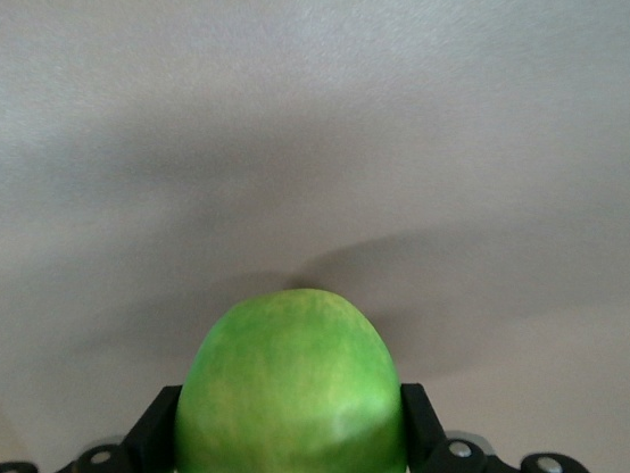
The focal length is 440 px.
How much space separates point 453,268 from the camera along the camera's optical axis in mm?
197

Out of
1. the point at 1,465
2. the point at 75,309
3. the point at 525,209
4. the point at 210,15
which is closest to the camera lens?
the point at 1,465

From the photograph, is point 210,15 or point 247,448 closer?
point 247,448

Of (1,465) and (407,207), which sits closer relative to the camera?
(1,465)

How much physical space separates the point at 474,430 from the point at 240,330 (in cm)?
15.6

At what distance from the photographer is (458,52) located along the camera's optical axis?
0.166 metres

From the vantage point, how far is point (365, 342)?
142 millimetres

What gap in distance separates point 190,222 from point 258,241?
31mm

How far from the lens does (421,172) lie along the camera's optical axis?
18.2cm

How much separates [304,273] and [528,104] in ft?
0.381

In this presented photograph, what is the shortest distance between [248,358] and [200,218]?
0.080 metres

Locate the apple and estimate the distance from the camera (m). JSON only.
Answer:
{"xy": [288, 401], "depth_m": 0.121}

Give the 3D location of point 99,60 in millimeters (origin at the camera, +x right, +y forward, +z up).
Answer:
(-83, 169, 68)

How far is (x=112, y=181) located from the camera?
186 mm

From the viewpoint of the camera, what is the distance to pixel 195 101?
6.86 inches

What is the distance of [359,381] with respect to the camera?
0.128 m

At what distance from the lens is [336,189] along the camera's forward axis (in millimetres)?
185

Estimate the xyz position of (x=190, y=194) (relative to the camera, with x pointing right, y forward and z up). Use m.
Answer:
(-0.053, 0.187, 0.018)
